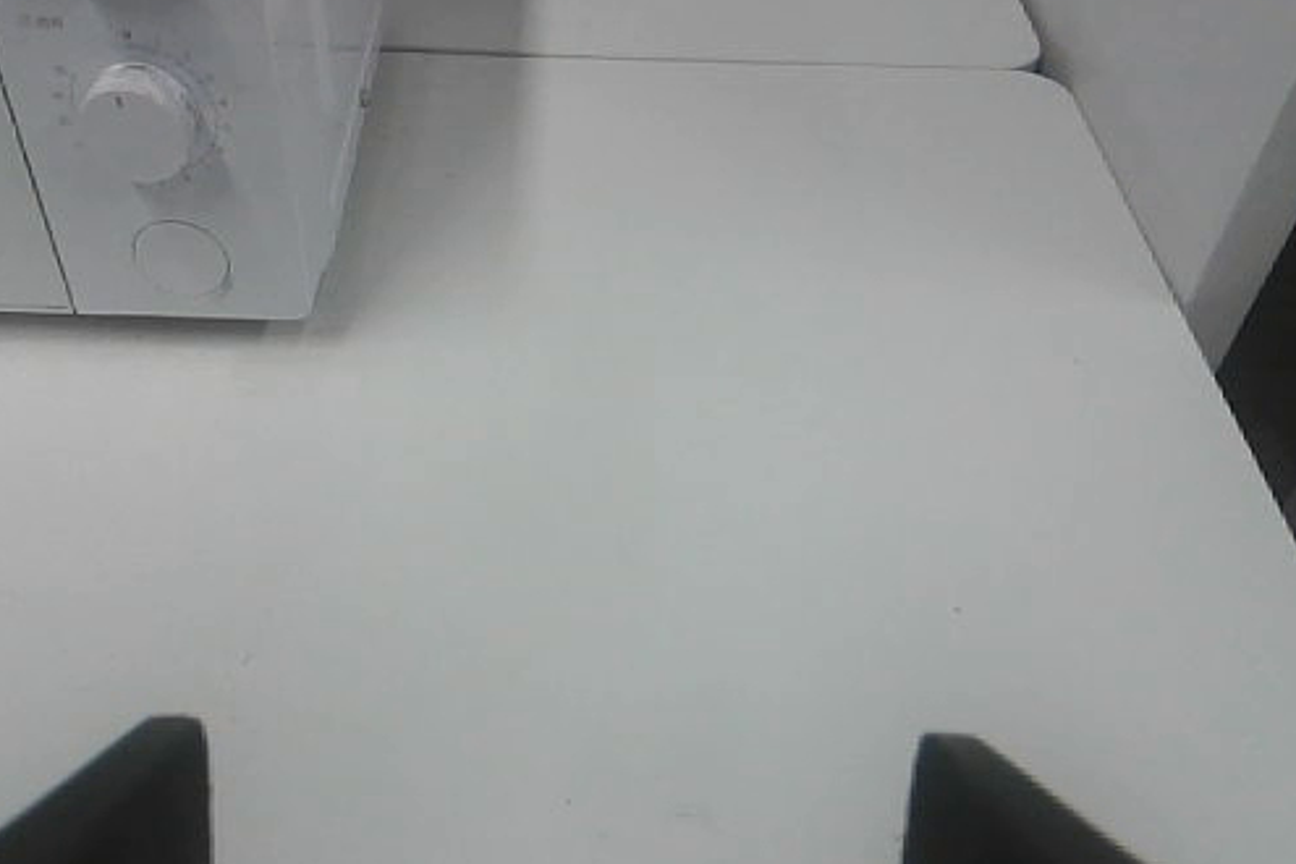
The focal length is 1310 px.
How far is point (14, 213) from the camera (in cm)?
45.9
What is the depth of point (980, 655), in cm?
41.0
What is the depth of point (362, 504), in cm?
45.2
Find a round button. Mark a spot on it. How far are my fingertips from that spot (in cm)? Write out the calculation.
Where the fingertips would meet: at (573, 817), depth ≈ 12.0 cm
Round button: at (179, 255), depth ≈ 47.4 cm
Ahead = object depth − fingertip depth = 47.4 − 12.0 = 35.4 cm
Right of the fingertips ≈ -14.2 cm
Down from the fingertips ≈ -11.1 cm
Total distance = √(ahead² + right² + down²) = √(35.4² + (-14.2)² + (-11.1)²) = 39.7 cm
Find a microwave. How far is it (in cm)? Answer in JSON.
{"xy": [14, 103], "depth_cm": 42.8}
